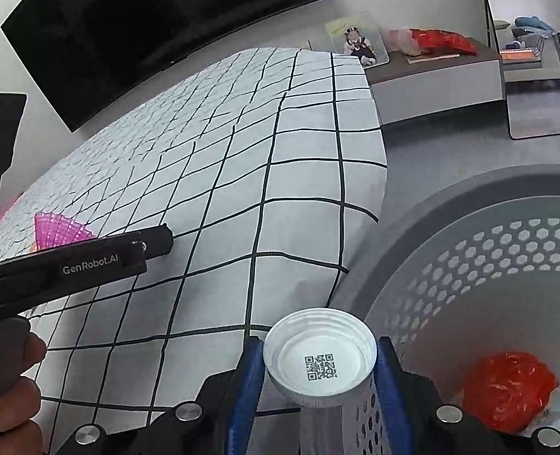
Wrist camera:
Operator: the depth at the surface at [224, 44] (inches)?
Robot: 52.1
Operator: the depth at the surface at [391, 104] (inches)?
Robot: 48.0
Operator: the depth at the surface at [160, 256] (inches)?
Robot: 8.5
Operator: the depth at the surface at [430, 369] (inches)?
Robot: 9.6
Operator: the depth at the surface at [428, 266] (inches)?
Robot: 7.7
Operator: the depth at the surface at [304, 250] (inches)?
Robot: 6.8
